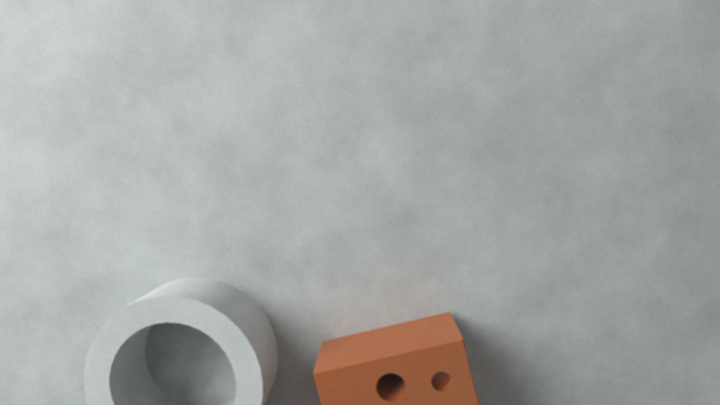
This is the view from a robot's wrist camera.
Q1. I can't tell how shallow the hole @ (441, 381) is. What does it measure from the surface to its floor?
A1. approximately 0.6 cm

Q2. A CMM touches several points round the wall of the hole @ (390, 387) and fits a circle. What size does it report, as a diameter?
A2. approximately 1.7 cm

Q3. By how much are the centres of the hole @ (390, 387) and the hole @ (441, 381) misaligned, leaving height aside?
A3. approximately 2.9 cm

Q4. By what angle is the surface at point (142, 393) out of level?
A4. approximately 90°

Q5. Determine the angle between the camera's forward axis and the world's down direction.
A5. approximately 5°

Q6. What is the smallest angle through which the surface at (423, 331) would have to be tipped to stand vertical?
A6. approximately 0°

